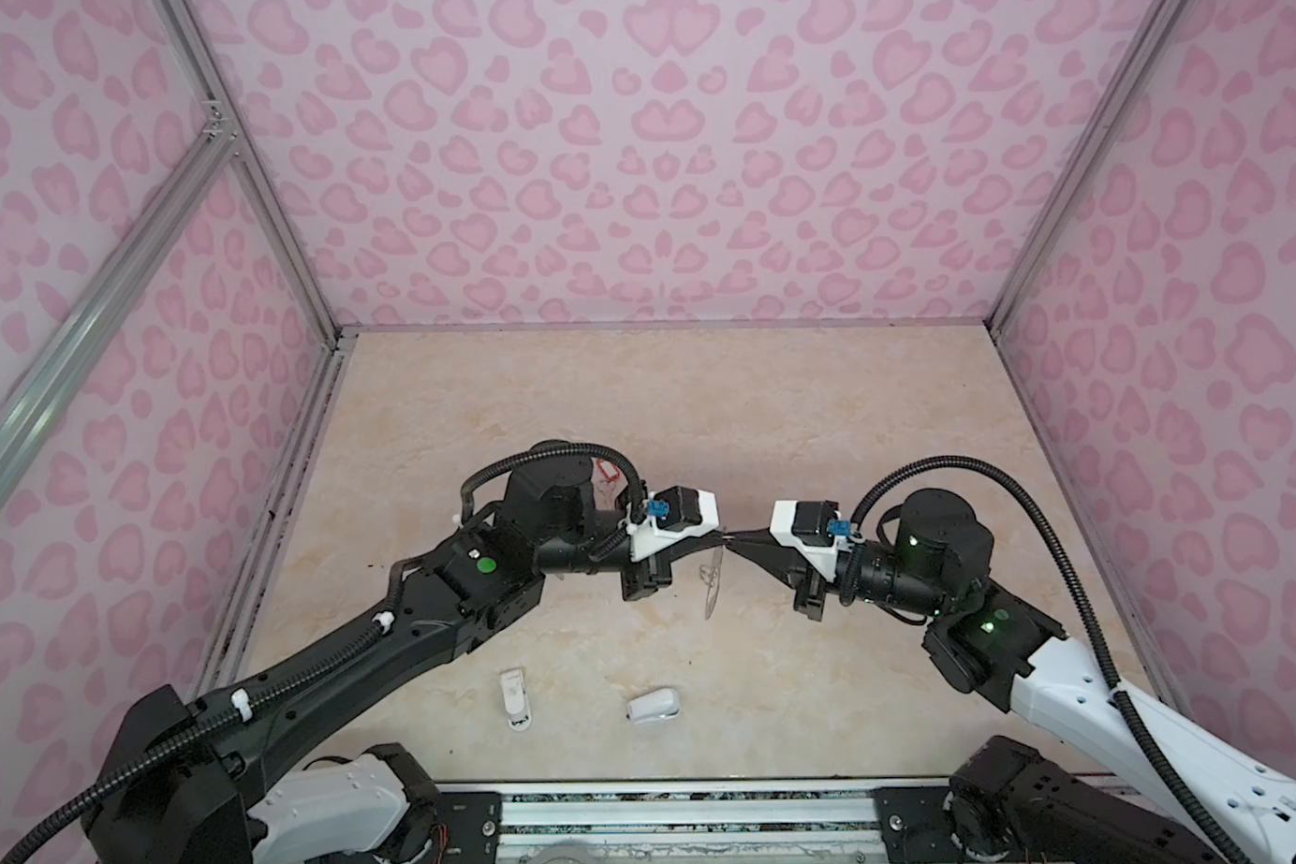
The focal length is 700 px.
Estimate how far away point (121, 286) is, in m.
0.729
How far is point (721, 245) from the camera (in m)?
1.136
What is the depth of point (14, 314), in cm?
65.1
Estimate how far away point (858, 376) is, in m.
1.164
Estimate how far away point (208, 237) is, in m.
0.938
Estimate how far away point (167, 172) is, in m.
0.851
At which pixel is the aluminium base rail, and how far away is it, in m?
(462, 843), 0.739 m
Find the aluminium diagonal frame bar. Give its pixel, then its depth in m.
(28, 389), 0.637 m
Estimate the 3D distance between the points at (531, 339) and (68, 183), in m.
0.658
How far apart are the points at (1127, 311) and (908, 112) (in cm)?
40.8
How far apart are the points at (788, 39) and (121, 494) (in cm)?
96.7
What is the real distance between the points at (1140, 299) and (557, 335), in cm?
85.9
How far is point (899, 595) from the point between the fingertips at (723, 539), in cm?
16.5
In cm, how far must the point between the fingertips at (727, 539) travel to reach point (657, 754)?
29.3
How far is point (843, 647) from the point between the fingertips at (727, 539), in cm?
30.1
